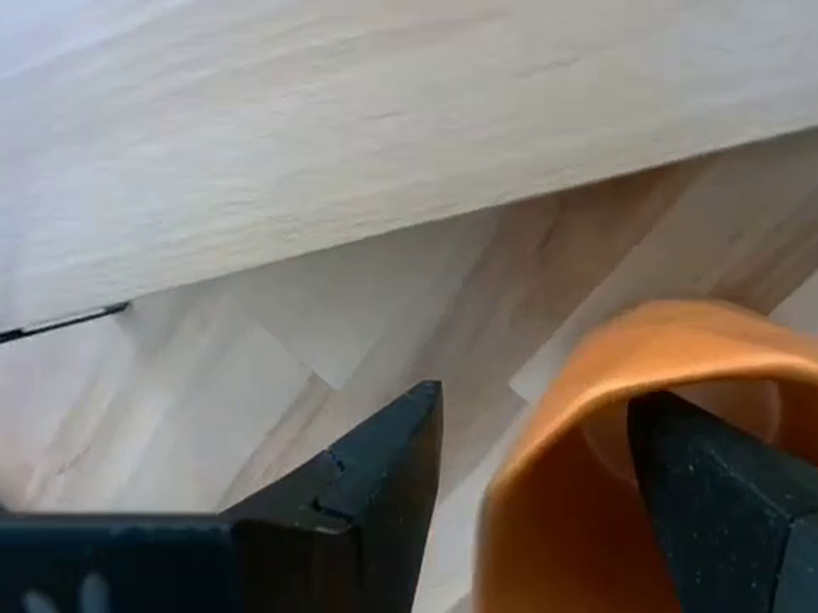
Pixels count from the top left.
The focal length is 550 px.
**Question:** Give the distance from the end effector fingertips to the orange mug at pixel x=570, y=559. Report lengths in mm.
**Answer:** roughly 41 millimeters

